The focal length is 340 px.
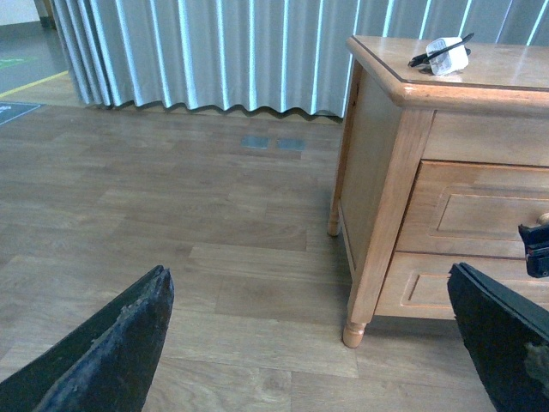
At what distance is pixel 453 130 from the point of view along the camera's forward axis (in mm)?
405

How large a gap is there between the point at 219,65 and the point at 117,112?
2.144 ft

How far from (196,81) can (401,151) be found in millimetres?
1636

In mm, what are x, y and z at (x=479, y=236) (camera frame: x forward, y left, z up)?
(496, -299, -36)

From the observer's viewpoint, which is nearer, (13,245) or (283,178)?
(13,245)

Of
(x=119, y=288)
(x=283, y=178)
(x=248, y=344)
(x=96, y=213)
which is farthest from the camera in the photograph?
(x=283, y=178)

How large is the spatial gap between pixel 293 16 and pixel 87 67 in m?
1.089

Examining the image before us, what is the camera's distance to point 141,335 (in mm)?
80

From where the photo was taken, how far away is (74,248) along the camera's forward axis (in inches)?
36.13

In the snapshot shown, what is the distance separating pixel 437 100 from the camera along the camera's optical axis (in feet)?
1.223

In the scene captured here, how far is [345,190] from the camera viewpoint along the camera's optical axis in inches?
33.50

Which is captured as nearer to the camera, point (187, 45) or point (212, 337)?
point (212, 337)

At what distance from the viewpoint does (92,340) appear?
0.067 meters

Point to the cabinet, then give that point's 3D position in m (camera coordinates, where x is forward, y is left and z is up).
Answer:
(378, 172), at (0.484, -0.148, 0.056)

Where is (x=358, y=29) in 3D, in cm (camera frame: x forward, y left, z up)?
(161.8, -40.4, 86.6)

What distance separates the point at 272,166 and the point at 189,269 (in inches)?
25.02

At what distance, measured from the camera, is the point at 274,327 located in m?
0.718

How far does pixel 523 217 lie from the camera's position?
47.4 centimetres
